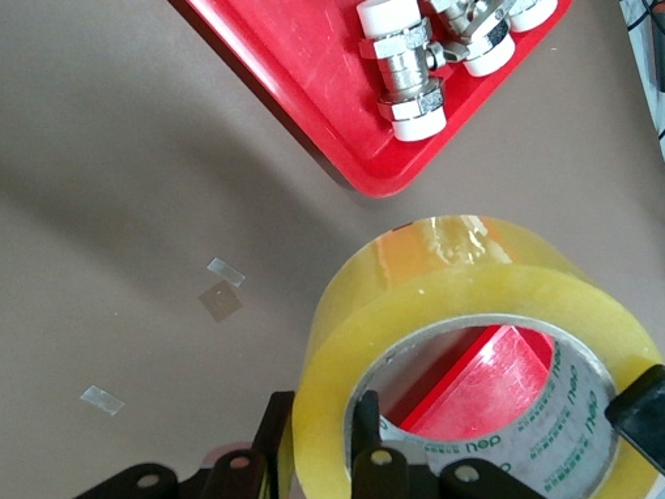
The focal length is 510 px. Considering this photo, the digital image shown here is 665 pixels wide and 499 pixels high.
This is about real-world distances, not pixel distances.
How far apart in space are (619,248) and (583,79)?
0.822 ft

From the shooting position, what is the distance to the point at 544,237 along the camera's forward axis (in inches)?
21.70

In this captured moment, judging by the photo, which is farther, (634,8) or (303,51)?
(634,8)

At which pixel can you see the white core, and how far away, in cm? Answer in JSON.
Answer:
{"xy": [529, 426], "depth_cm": 19.3}

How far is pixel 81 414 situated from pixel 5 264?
0.133 meters

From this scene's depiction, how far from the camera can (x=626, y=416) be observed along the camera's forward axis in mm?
138

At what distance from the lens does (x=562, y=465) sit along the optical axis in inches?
6.72

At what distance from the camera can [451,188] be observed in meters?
0.465

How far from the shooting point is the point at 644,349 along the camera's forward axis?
135 mm

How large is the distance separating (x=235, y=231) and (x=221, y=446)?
0.205 m

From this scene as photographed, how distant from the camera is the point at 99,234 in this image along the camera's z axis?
0.344 meters

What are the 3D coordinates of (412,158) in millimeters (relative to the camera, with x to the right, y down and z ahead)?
(64, -73, 399)

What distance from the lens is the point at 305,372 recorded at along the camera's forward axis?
5.60 inches

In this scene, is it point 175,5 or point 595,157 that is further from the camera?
point 595,157

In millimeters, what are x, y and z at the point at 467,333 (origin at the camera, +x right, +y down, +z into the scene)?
(148, 92, 552)

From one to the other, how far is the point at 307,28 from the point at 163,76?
0.103m

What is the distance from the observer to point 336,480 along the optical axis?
0.152 metres

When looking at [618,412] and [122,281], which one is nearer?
[618,412]
